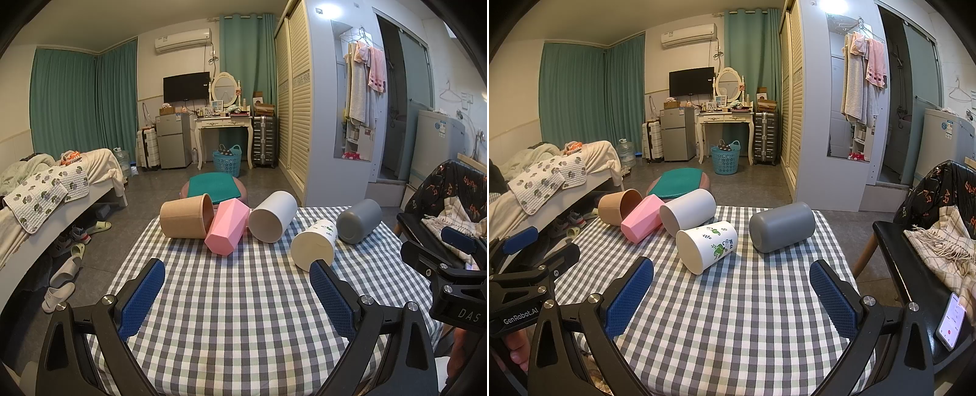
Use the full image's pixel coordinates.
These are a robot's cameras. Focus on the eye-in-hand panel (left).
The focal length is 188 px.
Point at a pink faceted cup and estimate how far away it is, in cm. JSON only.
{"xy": [227, 230], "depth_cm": 30.0}
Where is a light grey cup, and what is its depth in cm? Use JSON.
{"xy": [273, 215], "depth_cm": 31.3}
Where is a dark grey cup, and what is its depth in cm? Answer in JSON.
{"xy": [359, 221], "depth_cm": 28.8}
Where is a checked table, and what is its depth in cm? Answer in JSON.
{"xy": [237, 304], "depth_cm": 22.7}
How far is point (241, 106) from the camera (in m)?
2.357
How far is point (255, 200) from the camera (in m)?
1.653
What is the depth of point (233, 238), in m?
0.305
